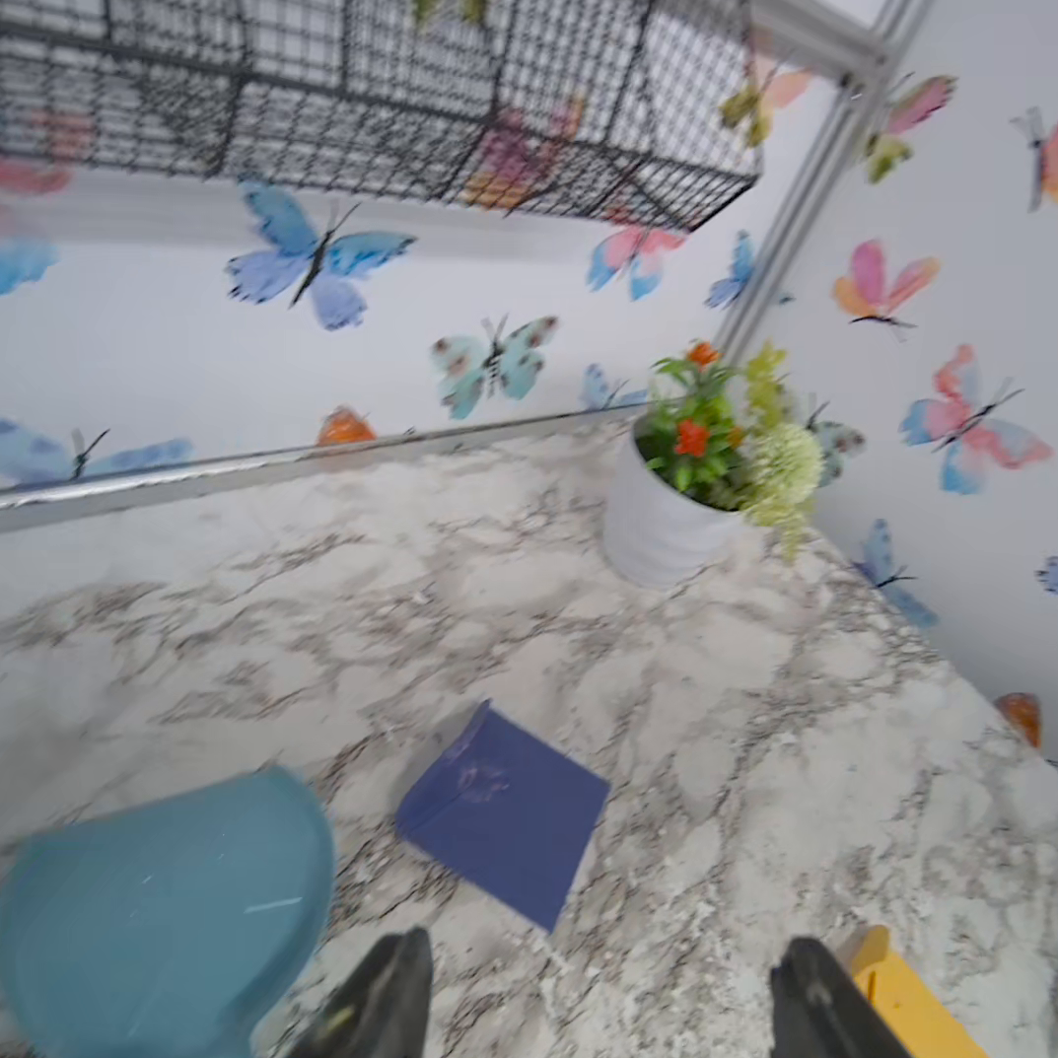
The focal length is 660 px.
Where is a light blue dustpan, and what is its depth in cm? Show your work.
Position in the image: (166, 904)
Edges: (11, 872), (289, 985)
Apparent span = sqrt((289 - 11)^2 + (985 - 872)^2) = 300 px
Real span ≈ 14.1 cm
Distance = focal length * real span / apparent span = 660 * 14.1 / 300 = 31.0 cm
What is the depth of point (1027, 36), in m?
0.607
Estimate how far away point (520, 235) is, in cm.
58.0
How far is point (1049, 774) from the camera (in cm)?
69.1
